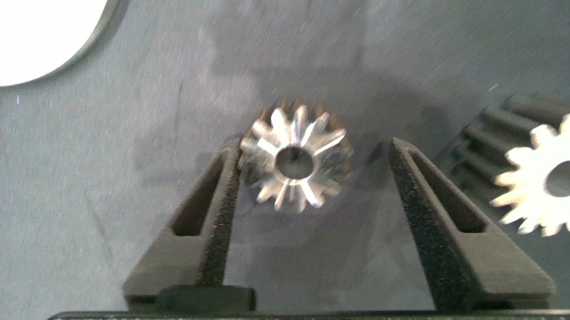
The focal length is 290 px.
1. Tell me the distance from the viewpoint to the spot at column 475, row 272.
approximately 6.5 cm
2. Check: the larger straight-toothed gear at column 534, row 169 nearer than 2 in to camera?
no
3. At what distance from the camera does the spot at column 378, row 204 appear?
approximately 14.0 cm
